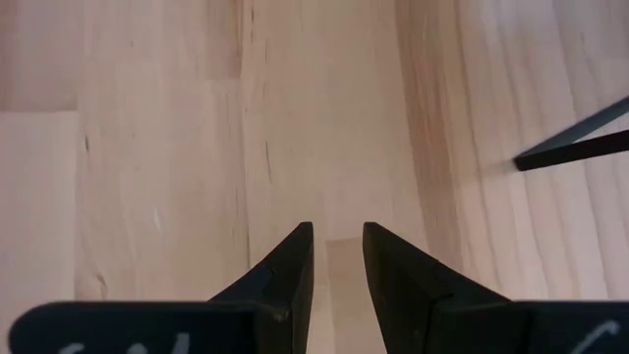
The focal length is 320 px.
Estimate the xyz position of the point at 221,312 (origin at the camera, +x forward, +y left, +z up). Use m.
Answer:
(0.034, 0.010, -0.014)

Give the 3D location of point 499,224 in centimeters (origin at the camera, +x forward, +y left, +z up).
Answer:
(22.2, -13.0, -3.1)

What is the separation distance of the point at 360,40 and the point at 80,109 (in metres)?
0.178

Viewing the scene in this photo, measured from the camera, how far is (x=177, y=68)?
0.633ft

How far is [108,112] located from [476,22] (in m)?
0.262

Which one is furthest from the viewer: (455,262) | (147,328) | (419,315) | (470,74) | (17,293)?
(470,74)

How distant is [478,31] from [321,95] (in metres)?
0.136

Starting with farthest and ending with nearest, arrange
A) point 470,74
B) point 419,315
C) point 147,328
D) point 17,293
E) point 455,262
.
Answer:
point 470,74 → point 455,262 → point 17,293 → point 419,315 → point 147,328

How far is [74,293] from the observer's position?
0.166 metres

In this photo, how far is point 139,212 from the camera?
17.8cm

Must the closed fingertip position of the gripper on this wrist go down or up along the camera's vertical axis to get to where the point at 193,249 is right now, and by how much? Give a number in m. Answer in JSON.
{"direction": "down", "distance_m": 0.021}

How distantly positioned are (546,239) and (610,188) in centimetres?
7.4

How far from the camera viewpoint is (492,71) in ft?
0.780

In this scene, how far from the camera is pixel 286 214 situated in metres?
0.194

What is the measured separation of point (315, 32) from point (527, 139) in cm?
17.3

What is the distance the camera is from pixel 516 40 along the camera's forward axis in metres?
0.247

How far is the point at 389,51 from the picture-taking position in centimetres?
22.3

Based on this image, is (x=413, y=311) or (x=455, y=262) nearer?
(x=413, y=311)

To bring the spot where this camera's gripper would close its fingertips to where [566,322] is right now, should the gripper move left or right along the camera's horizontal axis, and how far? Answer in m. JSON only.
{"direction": "right", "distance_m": 0.018}

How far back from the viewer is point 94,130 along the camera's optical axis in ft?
0.588

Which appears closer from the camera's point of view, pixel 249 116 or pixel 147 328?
pixel 147 328

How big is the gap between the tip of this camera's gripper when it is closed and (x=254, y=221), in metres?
0.093

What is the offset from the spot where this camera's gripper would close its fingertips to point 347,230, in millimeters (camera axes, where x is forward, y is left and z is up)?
(91, -10, -13)

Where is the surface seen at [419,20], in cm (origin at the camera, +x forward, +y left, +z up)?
(23.1, -7.7, 11.7)

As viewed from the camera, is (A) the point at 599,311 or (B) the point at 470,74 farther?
(B) the point at 470,74

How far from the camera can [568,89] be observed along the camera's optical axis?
250 mm

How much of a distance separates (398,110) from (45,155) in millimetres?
212
